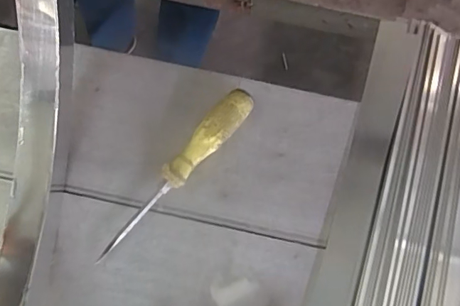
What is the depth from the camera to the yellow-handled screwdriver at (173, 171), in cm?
39.6
